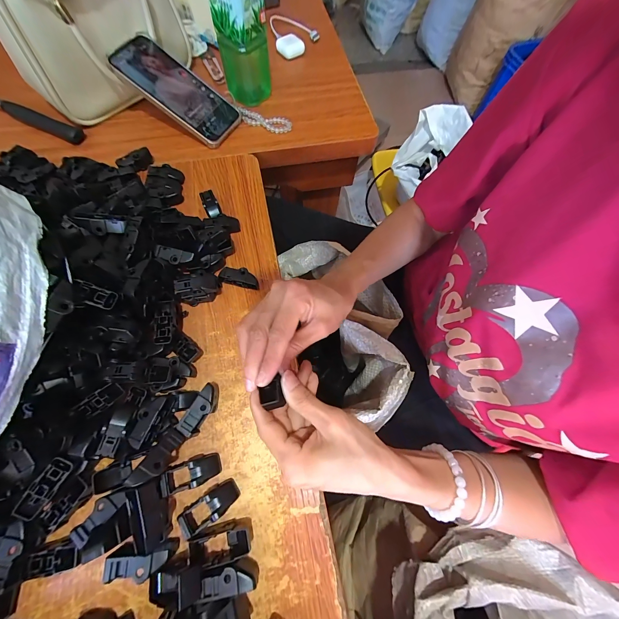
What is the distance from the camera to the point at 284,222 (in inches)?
18.50

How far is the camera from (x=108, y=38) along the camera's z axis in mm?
359

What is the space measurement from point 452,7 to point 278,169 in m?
1.47

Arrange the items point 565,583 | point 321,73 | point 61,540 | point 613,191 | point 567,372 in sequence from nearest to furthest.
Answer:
point 613,191 → point 567,372 → point 61,540 → point 565,583 → point 321,73

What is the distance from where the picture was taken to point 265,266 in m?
0.34

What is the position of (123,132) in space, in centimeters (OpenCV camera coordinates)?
(-28.3, -26.9, 40.6)

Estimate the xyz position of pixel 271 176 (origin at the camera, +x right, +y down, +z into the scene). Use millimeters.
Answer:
(-65, -229, 462)

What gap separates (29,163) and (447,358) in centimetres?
57.0

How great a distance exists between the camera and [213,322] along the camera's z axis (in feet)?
1.02

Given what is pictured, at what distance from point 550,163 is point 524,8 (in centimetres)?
135.1

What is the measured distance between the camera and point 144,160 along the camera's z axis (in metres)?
0.37

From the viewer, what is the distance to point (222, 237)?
1.054 ft

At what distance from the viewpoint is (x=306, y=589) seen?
230 millimetres

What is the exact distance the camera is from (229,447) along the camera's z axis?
0.875ft

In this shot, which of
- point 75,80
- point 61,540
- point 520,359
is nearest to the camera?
point 520,359

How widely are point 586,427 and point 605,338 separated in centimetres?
5.9

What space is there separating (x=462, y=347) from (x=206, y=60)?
0.61m

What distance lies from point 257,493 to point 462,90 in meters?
1.71

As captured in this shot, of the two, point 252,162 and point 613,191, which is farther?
point 252,162

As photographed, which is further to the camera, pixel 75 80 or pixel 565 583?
pixel 75 80

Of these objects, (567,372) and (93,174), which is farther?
(93,174)

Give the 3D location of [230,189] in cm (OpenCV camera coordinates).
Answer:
(-11.1, -16.9, 37.6)

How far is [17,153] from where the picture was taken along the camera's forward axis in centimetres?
36.5
